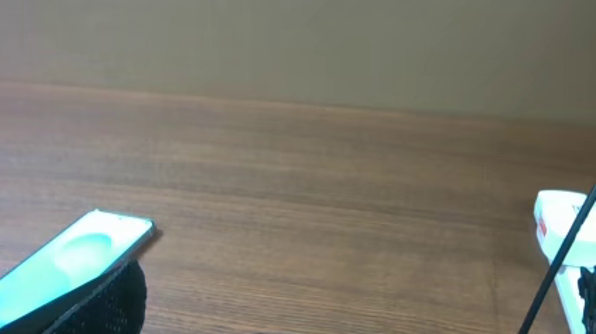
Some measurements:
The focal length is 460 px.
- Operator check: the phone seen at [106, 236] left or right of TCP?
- Left
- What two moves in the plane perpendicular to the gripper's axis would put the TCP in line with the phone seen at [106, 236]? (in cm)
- Left by 21.3 centimetres, down by 16.7 centimetres
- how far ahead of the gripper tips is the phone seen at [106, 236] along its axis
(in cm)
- 22.4 centimetres
